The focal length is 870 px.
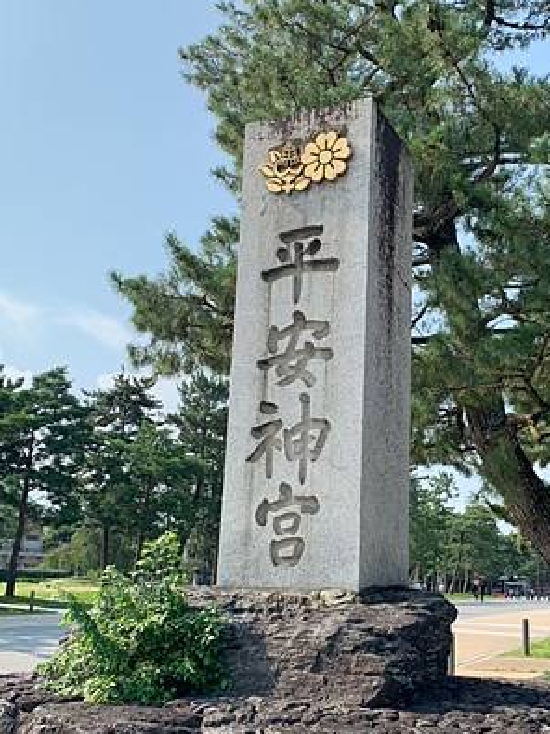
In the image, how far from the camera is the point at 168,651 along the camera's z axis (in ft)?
13.3

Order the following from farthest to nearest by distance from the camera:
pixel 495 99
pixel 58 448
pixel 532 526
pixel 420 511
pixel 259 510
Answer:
1. pixel 420 511
2. pixel 58 448
3. pixel 532 526
4. pixel 495 99
5. pixel 259 510

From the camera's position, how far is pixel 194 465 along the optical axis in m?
31.9

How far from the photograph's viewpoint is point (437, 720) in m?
3.37

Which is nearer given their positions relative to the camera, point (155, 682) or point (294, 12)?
point (155, 682)

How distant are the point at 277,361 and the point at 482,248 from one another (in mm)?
4278

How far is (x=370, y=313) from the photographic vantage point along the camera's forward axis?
484 centimetres

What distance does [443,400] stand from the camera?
31.1ft

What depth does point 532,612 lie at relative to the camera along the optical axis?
37.9 metres

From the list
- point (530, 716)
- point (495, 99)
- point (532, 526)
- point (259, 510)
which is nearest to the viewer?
point (530, 716)

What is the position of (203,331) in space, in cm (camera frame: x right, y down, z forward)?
(-86, -42, 1054)

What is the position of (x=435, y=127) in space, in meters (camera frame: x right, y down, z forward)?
(1.59, -2.36, 8.59)

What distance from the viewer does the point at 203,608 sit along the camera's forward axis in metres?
4.41

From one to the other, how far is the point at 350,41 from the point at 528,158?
3.14 metres

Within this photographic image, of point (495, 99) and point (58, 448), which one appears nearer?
point (495, 99)

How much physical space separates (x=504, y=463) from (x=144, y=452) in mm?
23037

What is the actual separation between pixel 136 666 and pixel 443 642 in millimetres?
1495

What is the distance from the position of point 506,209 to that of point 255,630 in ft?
17.5

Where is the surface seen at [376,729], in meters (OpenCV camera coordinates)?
(0.38, 1.36, 3.18)

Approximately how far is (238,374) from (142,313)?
5646 millimetres

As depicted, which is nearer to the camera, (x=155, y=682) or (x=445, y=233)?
(x=155, y=682)

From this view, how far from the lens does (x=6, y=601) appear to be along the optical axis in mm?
29607

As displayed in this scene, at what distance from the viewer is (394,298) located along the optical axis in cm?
514
